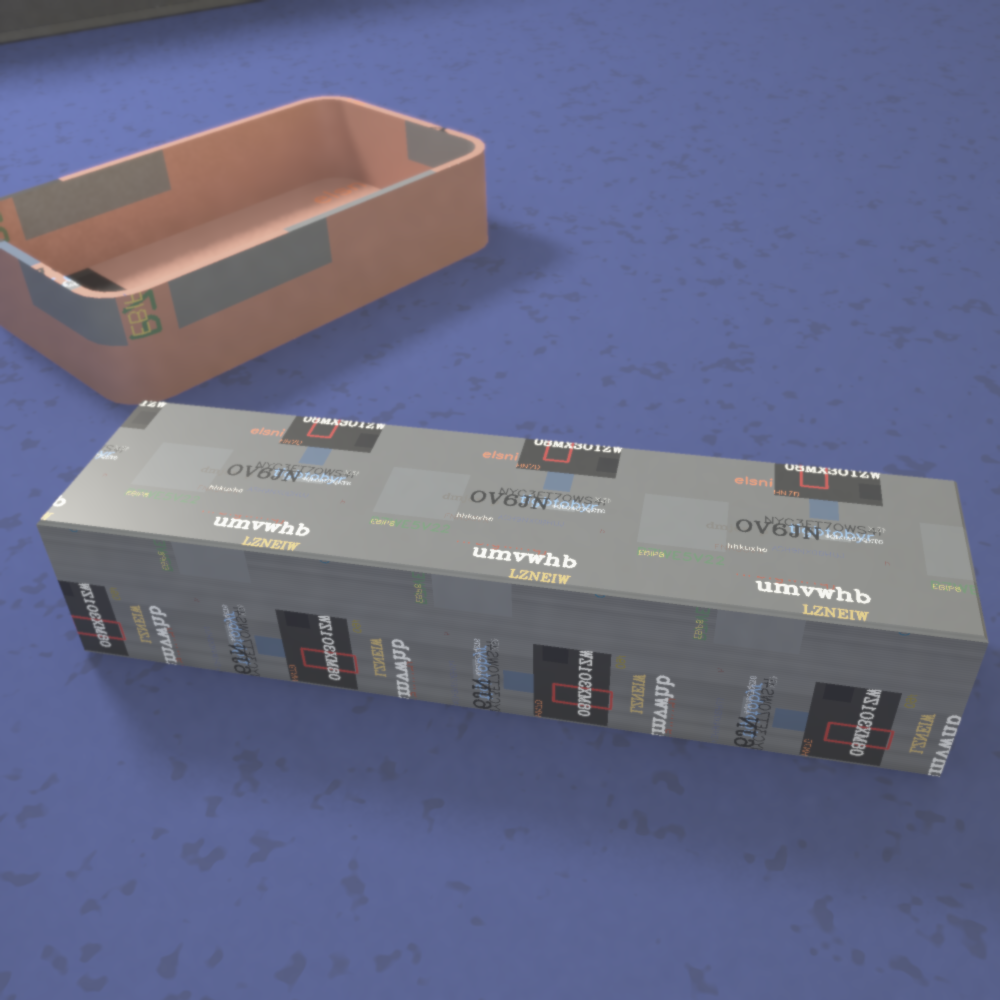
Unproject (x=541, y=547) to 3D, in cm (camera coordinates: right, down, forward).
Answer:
(0.8, 0.9, 19.8)

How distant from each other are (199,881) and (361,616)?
55 mm

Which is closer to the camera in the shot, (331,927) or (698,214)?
(331,927)

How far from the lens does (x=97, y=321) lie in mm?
293

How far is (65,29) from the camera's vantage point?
626 mm

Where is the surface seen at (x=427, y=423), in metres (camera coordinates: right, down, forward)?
(-0.020, -0.021, 0.297)

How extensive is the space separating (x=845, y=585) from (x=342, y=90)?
0.43 metres

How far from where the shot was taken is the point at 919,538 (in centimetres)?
19.7

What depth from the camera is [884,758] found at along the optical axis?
0.20m

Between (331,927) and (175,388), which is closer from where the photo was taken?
(331,927)

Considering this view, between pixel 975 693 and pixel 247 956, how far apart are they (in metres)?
0.15

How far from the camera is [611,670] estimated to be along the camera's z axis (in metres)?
0.20

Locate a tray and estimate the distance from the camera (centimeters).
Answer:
(224,211), 40.5 centimeters

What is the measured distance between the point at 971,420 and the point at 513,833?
18.0 cm

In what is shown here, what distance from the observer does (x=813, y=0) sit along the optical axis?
0.64 m

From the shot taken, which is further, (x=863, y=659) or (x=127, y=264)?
(x=127, y=264)

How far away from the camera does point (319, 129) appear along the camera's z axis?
1.380 ft

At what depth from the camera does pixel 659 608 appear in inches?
7.38
